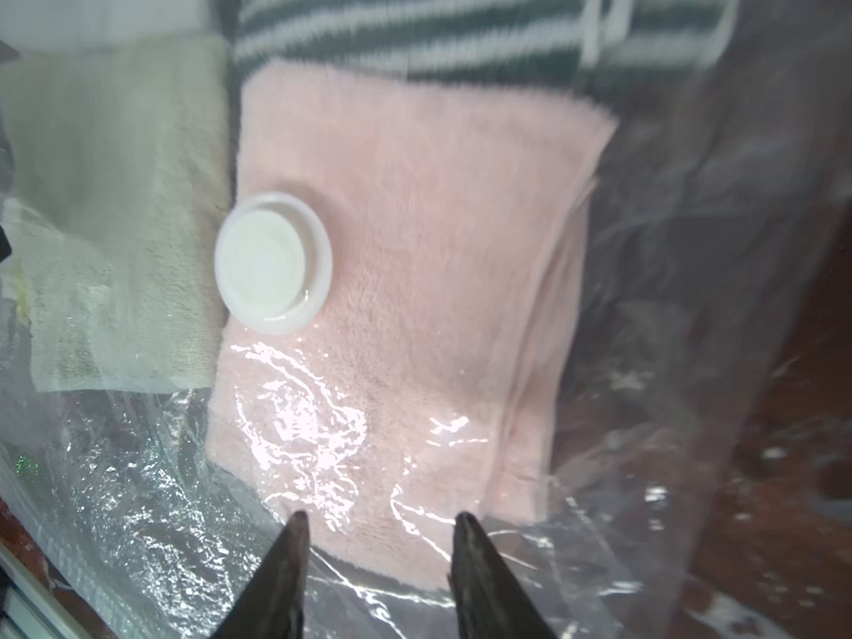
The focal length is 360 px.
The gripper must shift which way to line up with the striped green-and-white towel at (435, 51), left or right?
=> right
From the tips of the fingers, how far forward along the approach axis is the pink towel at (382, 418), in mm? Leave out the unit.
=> 53
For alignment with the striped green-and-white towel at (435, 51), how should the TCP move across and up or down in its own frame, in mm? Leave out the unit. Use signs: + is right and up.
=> [22, 116]
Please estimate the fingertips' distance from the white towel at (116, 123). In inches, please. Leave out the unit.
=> 8.7
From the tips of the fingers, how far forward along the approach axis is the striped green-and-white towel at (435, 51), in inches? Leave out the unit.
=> 4.8
